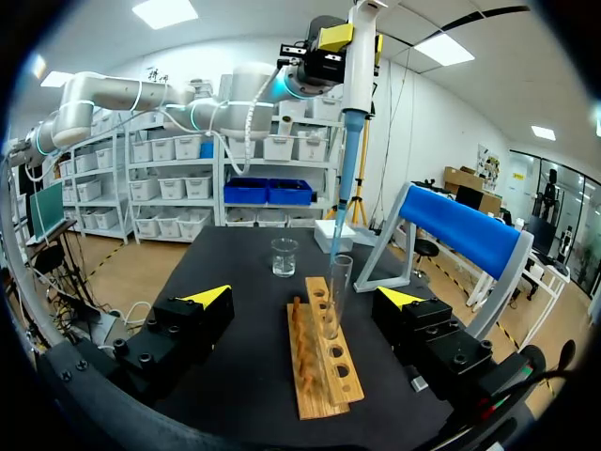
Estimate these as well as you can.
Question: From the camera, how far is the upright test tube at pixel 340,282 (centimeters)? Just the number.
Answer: 20.1

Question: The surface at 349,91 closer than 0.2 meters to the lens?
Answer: Yes.

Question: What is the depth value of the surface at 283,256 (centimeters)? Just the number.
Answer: 46.3

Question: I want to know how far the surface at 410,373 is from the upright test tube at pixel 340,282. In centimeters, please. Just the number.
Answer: 24.3

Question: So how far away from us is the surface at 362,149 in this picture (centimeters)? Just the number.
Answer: 197.9

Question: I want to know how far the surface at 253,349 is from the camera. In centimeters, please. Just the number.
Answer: 27.9

